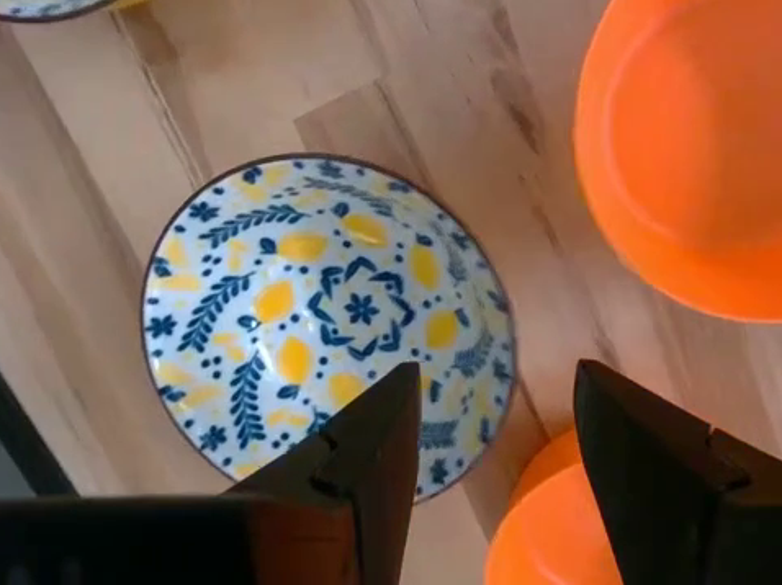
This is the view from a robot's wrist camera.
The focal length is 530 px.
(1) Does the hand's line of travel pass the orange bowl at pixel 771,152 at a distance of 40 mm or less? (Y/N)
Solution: N.
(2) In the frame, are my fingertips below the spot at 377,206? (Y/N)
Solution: Y.
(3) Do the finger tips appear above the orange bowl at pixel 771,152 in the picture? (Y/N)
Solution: N.
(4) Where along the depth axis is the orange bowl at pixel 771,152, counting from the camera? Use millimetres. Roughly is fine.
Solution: About 186 mm.
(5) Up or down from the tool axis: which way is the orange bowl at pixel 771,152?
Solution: Up.
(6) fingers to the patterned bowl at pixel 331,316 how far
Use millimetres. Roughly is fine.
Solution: About 121 mm.
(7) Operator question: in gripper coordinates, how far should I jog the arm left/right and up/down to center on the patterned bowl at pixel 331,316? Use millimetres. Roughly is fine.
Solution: 60 mm to the left; 28 mm down.
